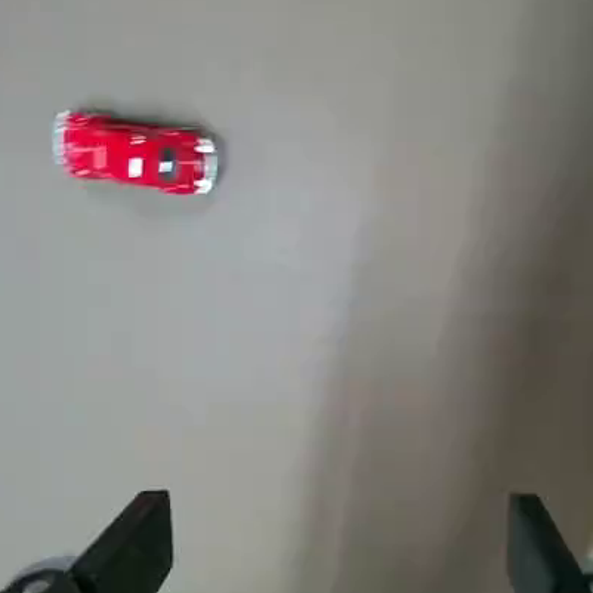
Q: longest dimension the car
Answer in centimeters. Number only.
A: 11.5
